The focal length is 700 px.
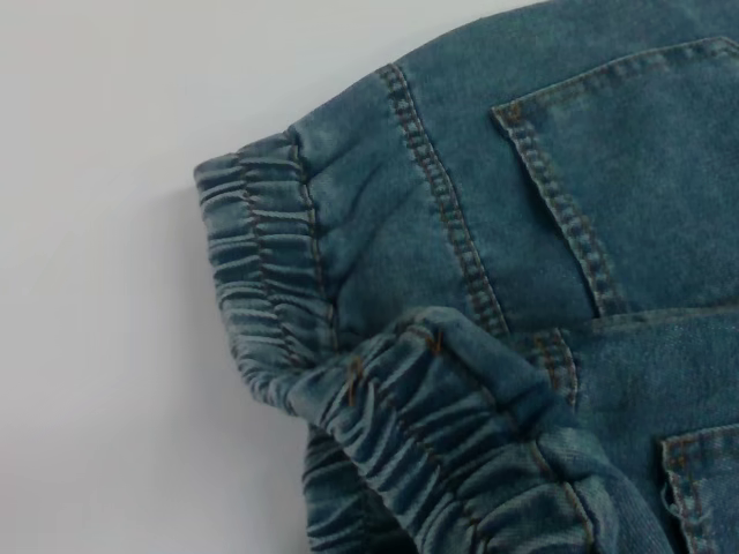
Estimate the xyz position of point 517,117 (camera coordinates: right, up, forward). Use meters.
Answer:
(0.061, 0.064, 0.277)

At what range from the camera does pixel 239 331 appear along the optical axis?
248mm

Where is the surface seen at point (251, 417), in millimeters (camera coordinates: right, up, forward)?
(-38, -47, 242)

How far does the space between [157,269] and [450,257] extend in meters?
0.109

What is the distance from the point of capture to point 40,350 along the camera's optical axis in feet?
0.826

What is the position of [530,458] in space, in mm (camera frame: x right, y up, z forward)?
(49, -52, 206)

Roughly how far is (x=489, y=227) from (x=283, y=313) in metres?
0.081

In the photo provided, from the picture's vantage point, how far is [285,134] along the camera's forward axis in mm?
266

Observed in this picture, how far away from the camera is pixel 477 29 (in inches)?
11.55

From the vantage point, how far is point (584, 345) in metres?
0.237

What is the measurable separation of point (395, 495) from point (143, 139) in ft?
0.571

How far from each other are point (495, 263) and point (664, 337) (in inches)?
2.39

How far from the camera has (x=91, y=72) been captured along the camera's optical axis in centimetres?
30.2

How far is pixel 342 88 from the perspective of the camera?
29.5 centimetres

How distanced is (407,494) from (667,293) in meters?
0.116

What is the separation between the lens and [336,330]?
0.247 metres

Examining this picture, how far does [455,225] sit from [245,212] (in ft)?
0.254

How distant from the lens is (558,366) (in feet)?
0.766
